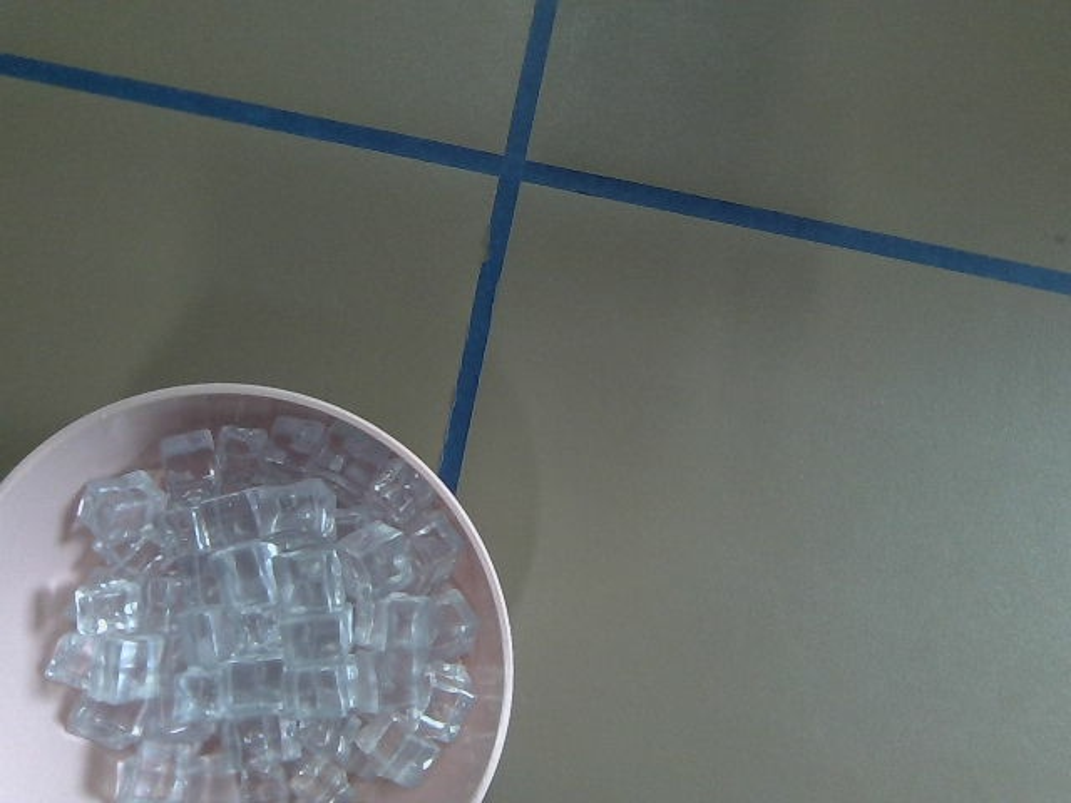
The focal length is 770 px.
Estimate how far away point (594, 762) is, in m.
0.373
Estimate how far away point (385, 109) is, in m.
0.363
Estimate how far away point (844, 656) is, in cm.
37.3
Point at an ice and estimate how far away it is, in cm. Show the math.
Location: (188, 452)
Opposite edges: (185, 433), (192, 501)
Apparent size = sqrt((192 - 185)^2 + (501 - 433)^2) = 68 px
Real size: about 2.8 cm
Distance = focal length * real size / apparent size = 770 * 2.8 / 68 = 31.7 cm
